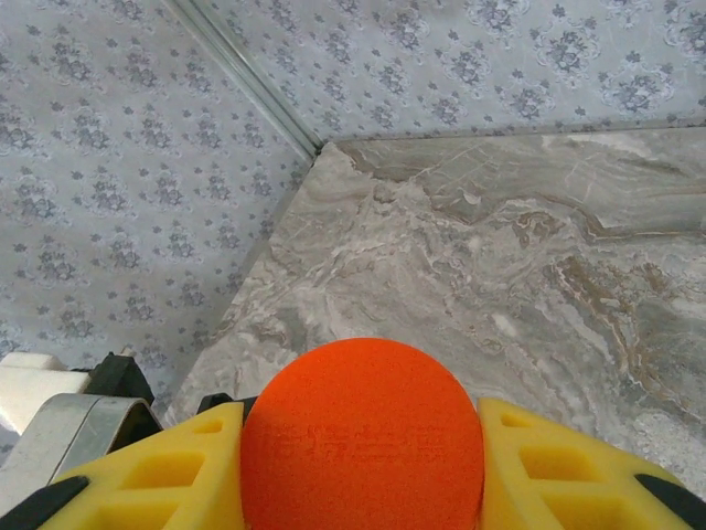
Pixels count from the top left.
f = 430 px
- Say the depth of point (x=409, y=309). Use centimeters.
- 50.9 centimeters
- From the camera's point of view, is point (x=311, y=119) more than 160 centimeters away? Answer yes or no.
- No
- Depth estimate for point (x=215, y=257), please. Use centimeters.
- 74.7 centimeters
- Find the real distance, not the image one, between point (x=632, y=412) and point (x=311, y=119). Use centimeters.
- 65.9 centimeters
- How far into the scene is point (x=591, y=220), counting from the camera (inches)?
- 17.5 inches
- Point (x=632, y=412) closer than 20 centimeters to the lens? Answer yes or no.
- No
